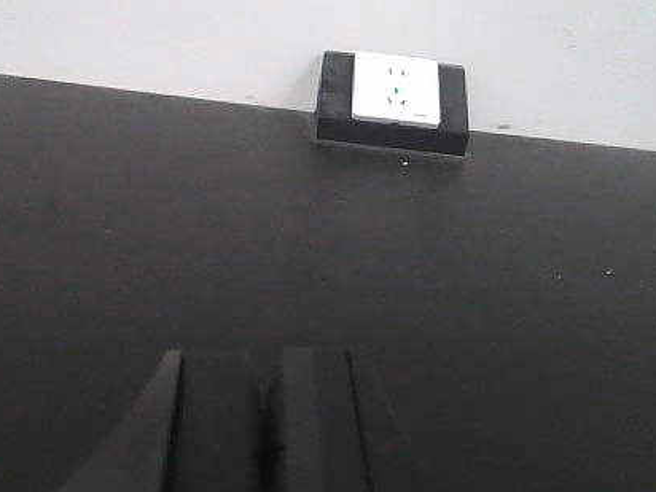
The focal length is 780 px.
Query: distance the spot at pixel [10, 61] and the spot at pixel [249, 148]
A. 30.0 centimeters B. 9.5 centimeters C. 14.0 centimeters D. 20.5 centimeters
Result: A.
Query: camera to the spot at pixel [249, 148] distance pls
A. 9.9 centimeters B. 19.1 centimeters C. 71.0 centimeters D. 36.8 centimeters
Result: C.
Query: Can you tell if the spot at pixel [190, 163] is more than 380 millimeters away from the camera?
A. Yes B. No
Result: A.
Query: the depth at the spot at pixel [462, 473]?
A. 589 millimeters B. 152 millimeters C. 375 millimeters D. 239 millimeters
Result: C.
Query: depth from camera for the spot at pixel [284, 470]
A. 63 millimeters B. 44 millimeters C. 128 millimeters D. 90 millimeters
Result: D.
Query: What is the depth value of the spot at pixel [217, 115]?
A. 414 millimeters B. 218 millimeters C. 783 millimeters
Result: C.
